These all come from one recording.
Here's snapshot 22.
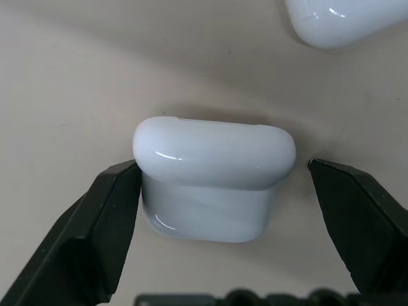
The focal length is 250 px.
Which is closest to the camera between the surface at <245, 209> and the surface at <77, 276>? the surface at <77, 276>
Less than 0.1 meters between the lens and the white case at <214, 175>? yes
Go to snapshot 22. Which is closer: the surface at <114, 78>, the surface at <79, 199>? the surface at <79, 199>
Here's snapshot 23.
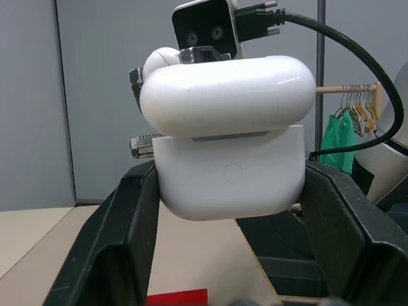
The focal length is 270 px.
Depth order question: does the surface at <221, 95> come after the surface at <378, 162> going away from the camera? no
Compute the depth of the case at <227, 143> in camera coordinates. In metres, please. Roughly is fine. 0.09 meters
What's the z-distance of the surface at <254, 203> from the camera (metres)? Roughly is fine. 0.09 meters
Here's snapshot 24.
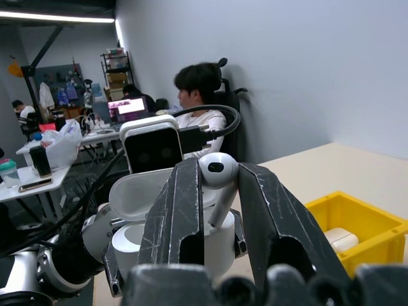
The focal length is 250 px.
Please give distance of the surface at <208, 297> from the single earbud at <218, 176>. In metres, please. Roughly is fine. 0.05 meters
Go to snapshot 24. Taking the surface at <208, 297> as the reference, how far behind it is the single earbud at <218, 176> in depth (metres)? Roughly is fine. 0.05 meters
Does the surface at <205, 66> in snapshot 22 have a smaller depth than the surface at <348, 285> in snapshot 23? no
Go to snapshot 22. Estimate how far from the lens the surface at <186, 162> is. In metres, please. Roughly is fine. 0.08 meters
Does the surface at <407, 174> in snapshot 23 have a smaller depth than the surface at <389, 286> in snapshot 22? no
